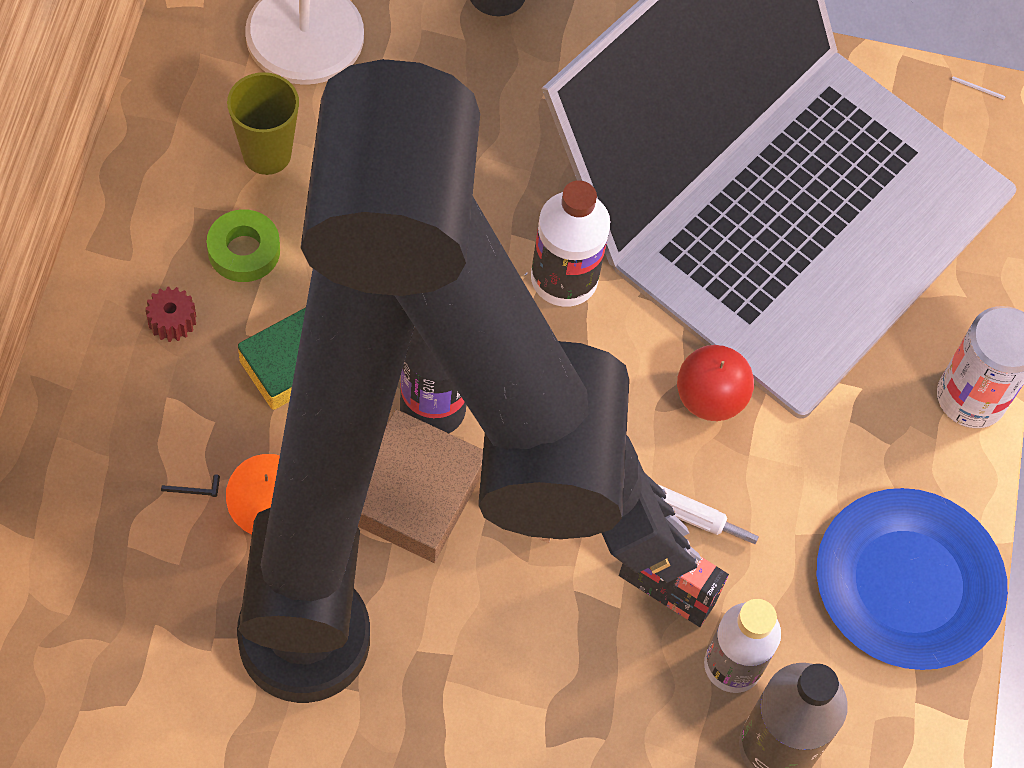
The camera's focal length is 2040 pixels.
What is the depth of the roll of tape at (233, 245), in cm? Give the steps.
True span ~ 6.6 cm
Edge pixels: (207, 245), (279, 245)
Span in pixels = 279 - 207 = 72 px
Depth = focal length * true span / span in pixels = 2040 * 6.6 / 72 = 187.0 cm
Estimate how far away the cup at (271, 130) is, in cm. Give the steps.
True span ~ 9.6 cm
Edge pixels: (254, 73), (283, 168)
Span in pixels = sqrt((283 - 254)**2 + (168 - 73)**2) = 99 px
Depth = focal length * true span / span in pixels = 2040 * 9.6 / 99 = 197.8 cm
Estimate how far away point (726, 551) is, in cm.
180.3
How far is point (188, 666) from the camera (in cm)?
172.3
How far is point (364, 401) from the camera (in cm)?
123.8
